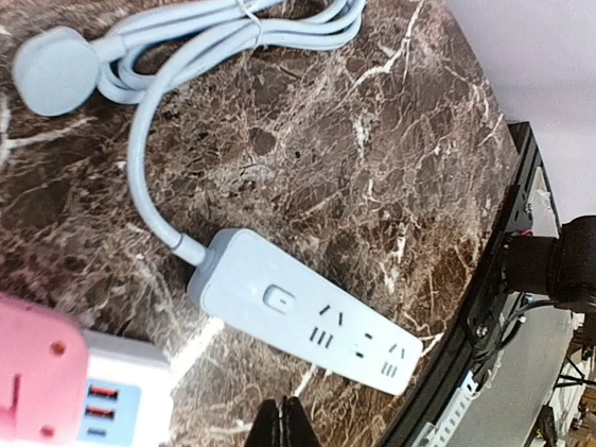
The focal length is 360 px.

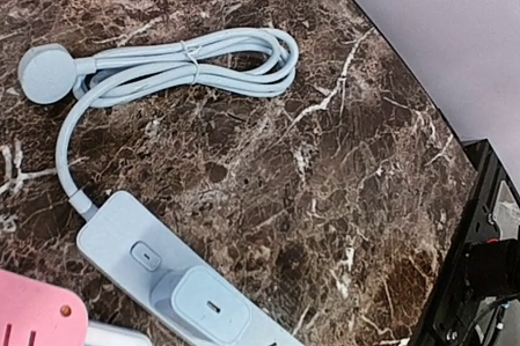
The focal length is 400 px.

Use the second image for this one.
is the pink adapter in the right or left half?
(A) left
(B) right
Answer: A
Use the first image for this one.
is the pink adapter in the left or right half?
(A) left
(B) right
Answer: A
